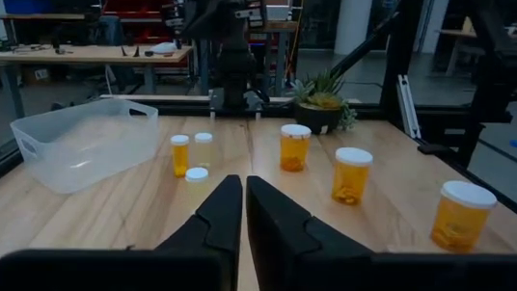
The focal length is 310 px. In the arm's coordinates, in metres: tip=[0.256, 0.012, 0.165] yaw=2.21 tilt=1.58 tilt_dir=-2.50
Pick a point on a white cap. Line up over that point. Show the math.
White cap: pixel (468, 194)
Going straight down, the gripper lands: below the picture
Error right in the picture ≈ 0.254 m
Error up in the picture ≈ 0.191 m
Picture right, in the arm's axes = (cos(yaw), sin(yaw)) = (cos(2.21), sin(2.21)) = (-0.597, 0.803)
Picture up, in the arm's axes = (-sin(yaw), cos(yaw)) = (-0.803, -0.597)
Move = error right · picture right + error up · picture up = 0.254 · (-0.597, 0.803) + 0.191 · (-0.803, -0.597) = (-0.305, 0.090) m
Target = tip + move = (0.256, 0.012) + (-0.305, 0.090) = (-0.049, 0.102) m
Length of the move = √((-0.305)² + 0.090²) = 0.318 m
Already lined up (within 0.02 m)? 0.318 ≥ 0.02, so no
